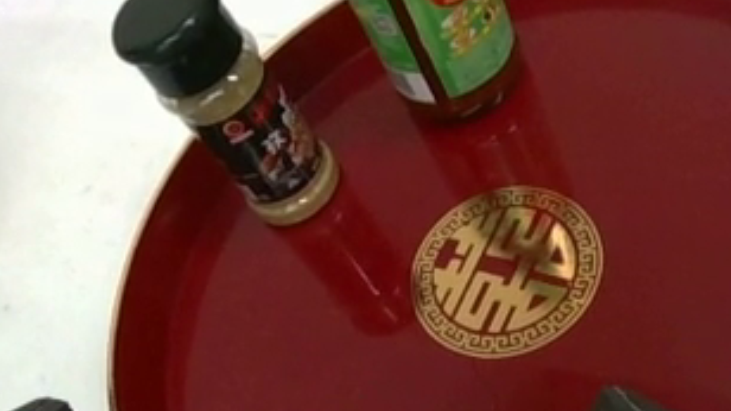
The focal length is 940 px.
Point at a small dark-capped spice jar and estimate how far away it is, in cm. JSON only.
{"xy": [176, 34], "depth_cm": 30.2}
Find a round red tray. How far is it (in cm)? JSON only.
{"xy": [729, 207], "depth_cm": 31.2}
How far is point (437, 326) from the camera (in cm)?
33.3
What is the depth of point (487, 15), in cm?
34.1
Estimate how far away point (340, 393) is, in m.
0.336
